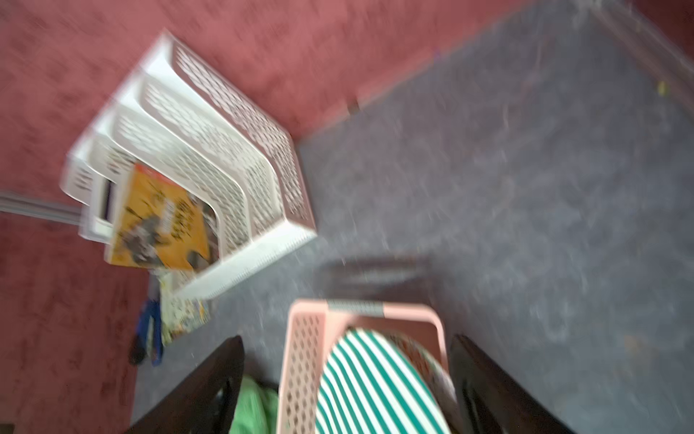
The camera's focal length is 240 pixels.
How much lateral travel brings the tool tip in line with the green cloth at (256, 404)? Left by 5.6 inches
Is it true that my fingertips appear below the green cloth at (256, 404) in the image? No
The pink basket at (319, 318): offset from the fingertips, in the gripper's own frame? Left by 1.6 inches, down by 9.4 inches, forward by 8.9 inches
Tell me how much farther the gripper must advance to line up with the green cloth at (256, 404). Approximately 6.4 inches
